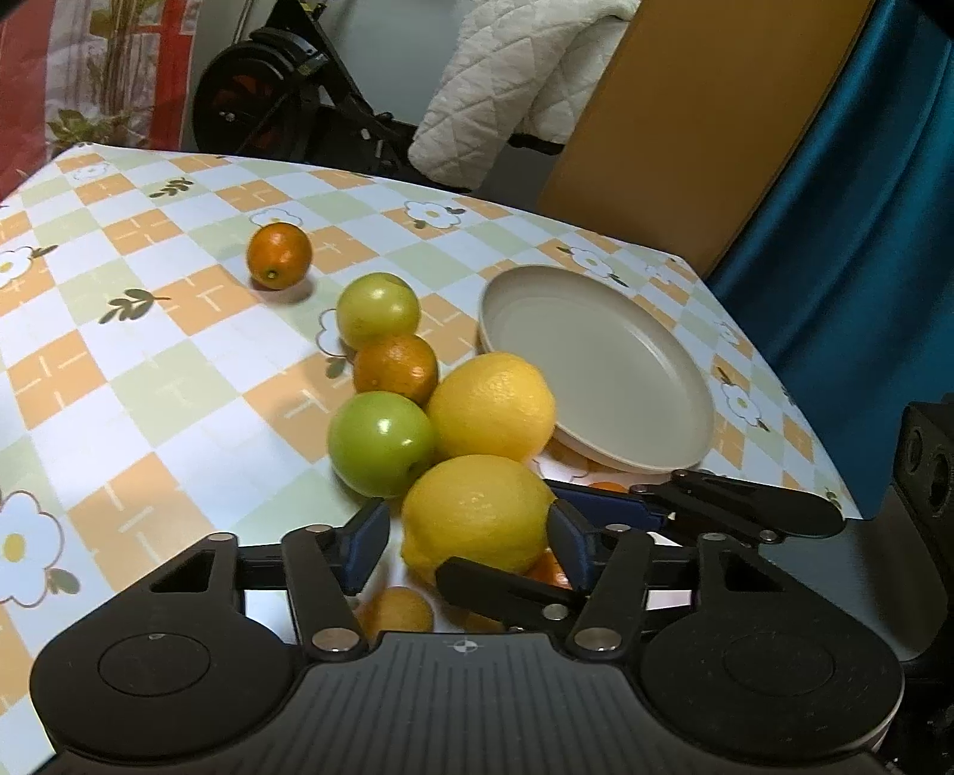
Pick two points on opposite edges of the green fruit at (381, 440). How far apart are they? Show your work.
Physical size ≈ 4.4 cm
Endpoints: (343, 480), (416, 405)
Apparent size = √((416 - 343)² + (480 - 405)²) = 105 px
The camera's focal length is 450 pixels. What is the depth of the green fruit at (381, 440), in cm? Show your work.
Distance from the camera = focal length × physical size / apparent size = 450 × 4.4 / 105 = 18.9 cm
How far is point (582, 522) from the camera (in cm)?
11.9
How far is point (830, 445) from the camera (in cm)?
46.5
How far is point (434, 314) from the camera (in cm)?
30.2
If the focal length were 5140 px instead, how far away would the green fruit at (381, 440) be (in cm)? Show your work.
Distance from the camera = focal length × physical size / apparent size = 5140 × 4.4 / 105 = 215.4 cm
